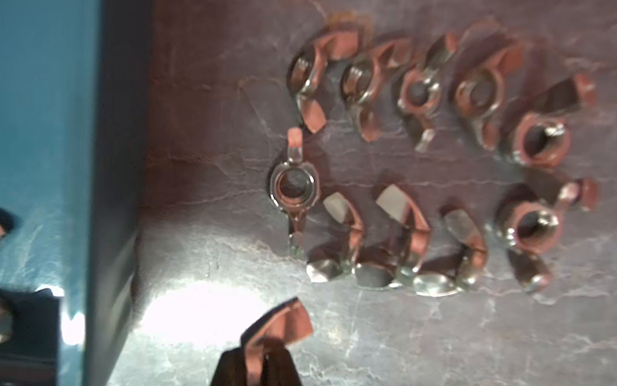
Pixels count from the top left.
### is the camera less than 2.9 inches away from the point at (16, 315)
No

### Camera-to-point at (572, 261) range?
I'd say 5.9 inches.

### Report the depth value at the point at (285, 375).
Estimated at 3.3 inches.

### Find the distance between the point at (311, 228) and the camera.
That's 5.3 inches.

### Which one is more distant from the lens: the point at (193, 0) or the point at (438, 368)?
The point at (438, 368) is the farther one.

